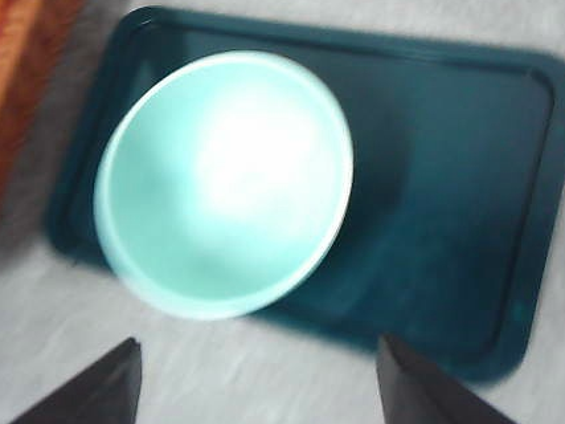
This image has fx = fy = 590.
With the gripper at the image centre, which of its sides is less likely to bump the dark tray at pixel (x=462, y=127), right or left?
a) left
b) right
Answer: a) left
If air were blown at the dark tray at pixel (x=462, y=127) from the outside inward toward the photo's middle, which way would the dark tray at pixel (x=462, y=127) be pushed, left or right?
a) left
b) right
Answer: a) left
